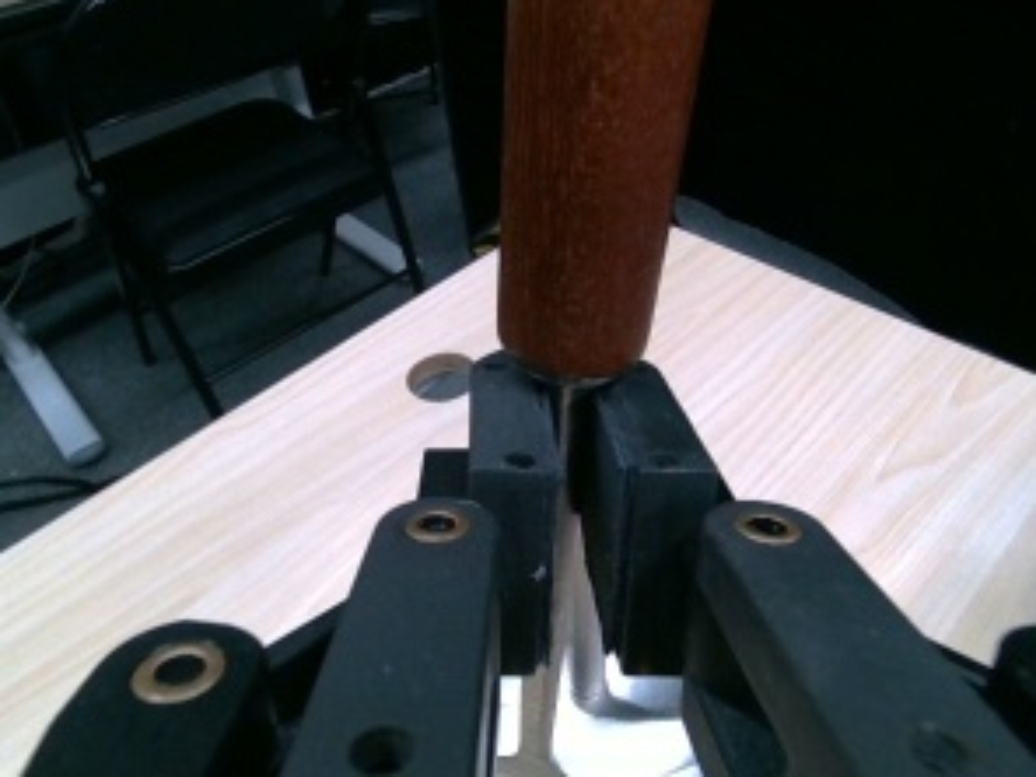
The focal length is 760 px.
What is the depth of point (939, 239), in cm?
107.3
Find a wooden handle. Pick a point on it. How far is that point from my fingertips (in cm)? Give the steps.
Where the fingertips would meet: pixel (576, 456), depth ≈ 11.2 cm
Wooden handle: pixel (603, 47), depth ≈ 7.7 cm
Ahead = object depth - fingertip depth = 7.7 - 11.2 = -3.5 cm
Right of the fingertips ≈ -0.1 cm
Down from the fingertips ≈ -4.4 cm
Straight-line distance = √(ahead² + right² + down²) = √((-3.5)² + (-0.1)² + (-4.4)²) = 5.6 cm
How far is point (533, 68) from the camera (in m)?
0.081
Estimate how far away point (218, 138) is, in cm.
131.4
